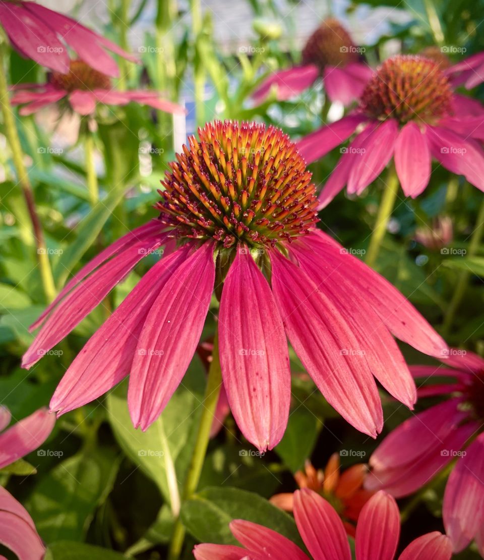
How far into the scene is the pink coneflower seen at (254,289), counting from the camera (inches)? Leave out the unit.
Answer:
5.8
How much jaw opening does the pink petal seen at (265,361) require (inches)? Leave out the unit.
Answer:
0.5
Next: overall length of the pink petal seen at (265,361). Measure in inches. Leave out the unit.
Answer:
1.5
